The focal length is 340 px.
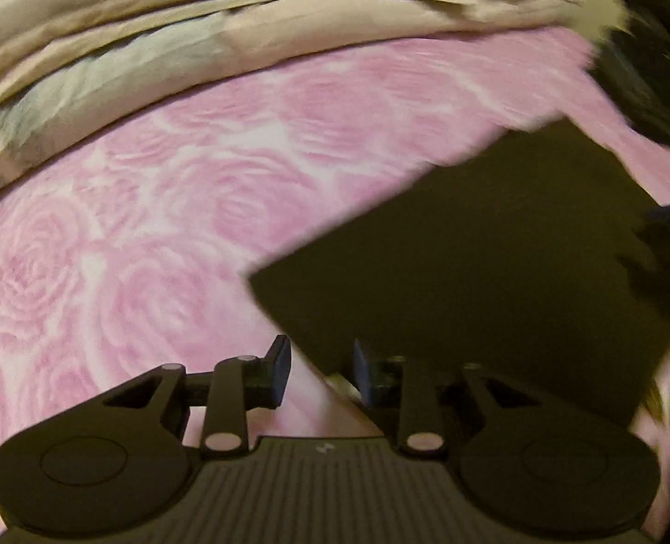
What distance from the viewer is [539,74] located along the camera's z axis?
0.46 meters

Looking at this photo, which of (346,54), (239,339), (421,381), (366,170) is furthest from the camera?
(346,54)

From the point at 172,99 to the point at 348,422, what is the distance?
0.33 metres

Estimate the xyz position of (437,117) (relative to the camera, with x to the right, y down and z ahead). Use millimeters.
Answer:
(109, -162, 327)

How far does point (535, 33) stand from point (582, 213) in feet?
2.11

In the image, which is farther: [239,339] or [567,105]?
[567,105]

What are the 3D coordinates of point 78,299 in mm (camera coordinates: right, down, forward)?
(-183, 22, 195)

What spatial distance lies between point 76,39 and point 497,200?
1.418 feet

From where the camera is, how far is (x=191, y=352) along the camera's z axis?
0.20m

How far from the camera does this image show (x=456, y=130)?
0.32 metres

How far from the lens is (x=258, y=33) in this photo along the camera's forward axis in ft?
1.01

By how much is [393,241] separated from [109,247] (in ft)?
0.69

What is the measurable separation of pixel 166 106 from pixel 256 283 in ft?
0.71

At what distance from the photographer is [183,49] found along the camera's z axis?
0.27 meters

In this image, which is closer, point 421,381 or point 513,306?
point 421,381

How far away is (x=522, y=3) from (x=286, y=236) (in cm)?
81.5

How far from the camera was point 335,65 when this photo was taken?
0.35m

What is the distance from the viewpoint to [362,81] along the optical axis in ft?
1.11

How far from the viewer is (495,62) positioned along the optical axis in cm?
43.4

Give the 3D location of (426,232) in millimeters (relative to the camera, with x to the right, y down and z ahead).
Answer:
(69, -30, 250)

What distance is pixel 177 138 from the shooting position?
10.54 inches

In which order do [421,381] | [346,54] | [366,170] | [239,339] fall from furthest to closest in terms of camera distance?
1. [346,54]
2. [366,170]
3. [239,339]
4. [421,381]

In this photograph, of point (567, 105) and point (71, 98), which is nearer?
point (71, 98)
